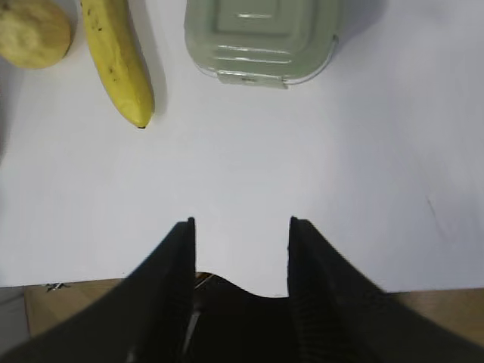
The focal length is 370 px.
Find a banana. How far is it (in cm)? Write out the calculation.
Pixel: (116, 58)
Edges: (97, 68), (139, 56)
Span in pixels = √((139 - 97)² + (68 - 56)²) = 44 px
Actual span ≈ 3.6 cm
Depth = focal length · actual span / span in pixels = 370 · 3.6 / 44 = 30.3 cm
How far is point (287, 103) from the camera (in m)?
0.287
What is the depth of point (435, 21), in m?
0.251
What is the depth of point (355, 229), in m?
0.276
